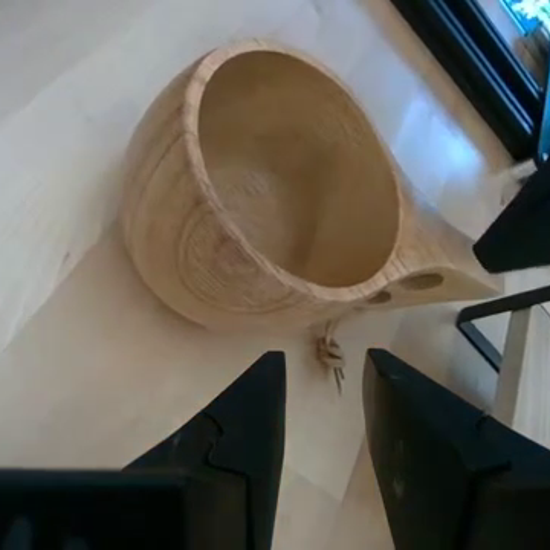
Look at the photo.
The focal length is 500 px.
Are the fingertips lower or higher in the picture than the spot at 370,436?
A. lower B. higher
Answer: B. higher
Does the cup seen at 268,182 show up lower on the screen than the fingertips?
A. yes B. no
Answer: B. no
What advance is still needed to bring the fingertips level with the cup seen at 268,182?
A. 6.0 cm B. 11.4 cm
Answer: B. 11.4 cm
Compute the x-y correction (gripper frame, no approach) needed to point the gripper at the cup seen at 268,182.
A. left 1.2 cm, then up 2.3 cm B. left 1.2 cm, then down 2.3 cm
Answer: A. left 1.2 cm, then up 2.3 cm
